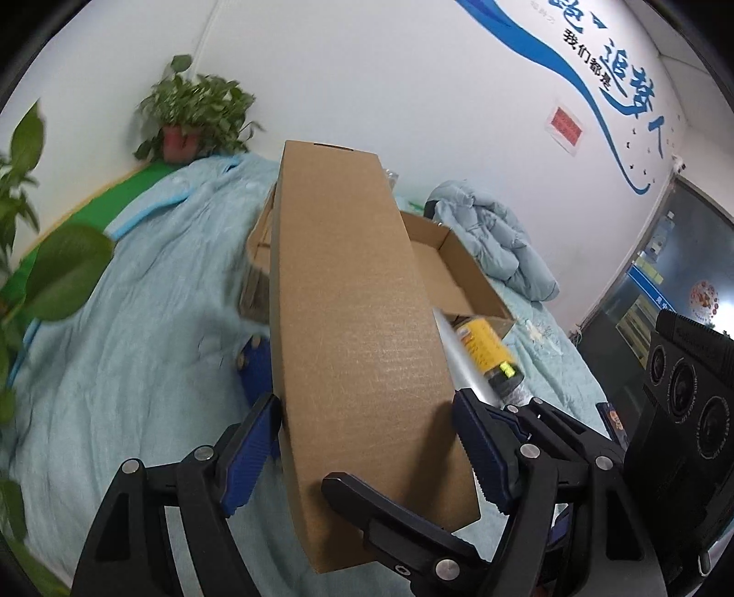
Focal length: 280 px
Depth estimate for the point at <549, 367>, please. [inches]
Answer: About 21.6 inches from the camera.
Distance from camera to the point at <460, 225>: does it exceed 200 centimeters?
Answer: no
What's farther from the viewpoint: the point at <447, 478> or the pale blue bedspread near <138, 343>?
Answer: The pale blue bedspread near <138, 343> is more distant.
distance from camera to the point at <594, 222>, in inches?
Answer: The point at <594, 222> sits about 56.5 inches away.
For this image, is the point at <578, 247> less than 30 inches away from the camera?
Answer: no
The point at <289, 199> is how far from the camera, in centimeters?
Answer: Maybe 15.8 centimeters.
